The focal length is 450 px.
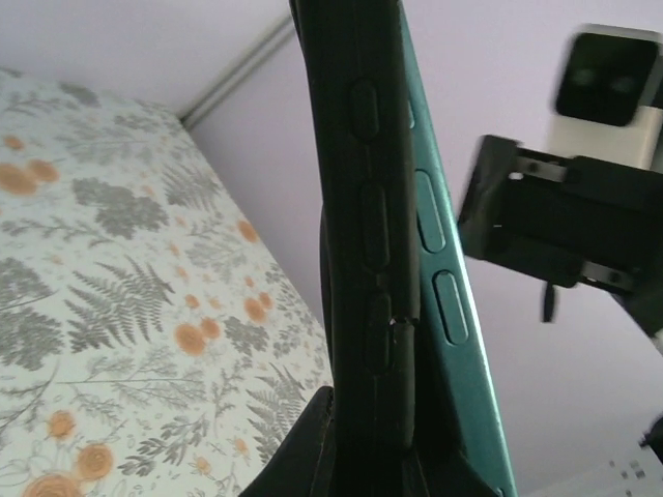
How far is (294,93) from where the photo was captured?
0.810 metres

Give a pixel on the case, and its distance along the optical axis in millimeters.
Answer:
(361,259), 58 millimeters

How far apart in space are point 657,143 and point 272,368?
0.508m

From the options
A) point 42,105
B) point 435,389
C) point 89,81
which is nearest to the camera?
point 435,389

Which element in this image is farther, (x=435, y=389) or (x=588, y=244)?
(x=588, y=244)

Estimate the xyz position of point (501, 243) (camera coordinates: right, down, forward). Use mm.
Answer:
(95, -3, 243)

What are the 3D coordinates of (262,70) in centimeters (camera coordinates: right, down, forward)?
(-12.4, -32.2, 82.1)

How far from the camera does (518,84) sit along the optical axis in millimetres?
697

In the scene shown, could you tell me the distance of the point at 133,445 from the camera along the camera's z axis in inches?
15.62

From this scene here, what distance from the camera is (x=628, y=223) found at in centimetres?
21.4

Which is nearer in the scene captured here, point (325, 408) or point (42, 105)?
point (325, 408)

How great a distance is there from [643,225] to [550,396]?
64.9 centimetres

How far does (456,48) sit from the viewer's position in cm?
71.7

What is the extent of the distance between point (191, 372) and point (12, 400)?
17.5 cm

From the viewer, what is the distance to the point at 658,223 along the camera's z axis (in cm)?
20.6

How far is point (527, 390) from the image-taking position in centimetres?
76.5

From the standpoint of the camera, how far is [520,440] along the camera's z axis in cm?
78.3

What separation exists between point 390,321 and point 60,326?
43.1cm
